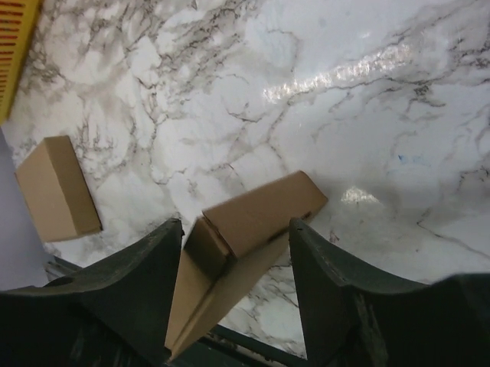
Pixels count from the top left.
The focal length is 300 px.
| the box at (x=50, y=176) left-right offset from the fingertips | Left by 254 millimetres |
| the basket at (x=19, y=14) horizontal side vs hand | Left |
| remaining end effector advance to the basket at (x=19, y=14) | 287 millimetres |
